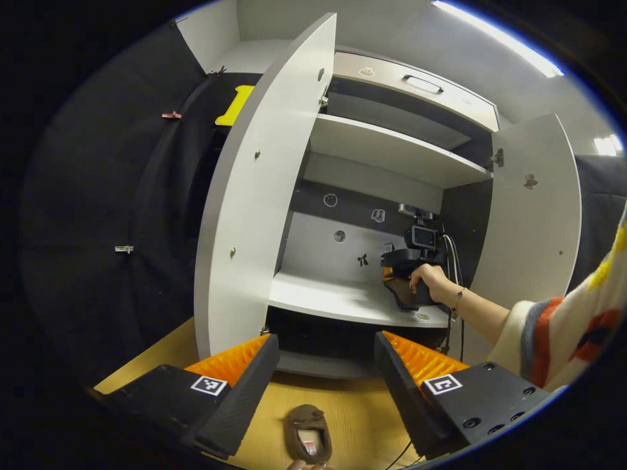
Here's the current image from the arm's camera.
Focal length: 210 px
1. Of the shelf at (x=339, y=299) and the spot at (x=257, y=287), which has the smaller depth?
The spot at (x=257, y=287).
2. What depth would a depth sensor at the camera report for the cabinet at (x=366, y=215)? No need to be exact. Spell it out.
Sixty-five centimetres.
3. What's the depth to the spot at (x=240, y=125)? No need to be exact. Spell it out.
Fourteen centimetres.
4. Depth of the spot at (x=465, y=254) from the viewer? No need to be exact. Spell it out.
Forty-five centimetres.
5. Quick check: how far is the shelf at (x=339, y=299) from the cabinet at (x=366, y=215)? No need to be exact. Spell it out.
Thirty-two centimetres.
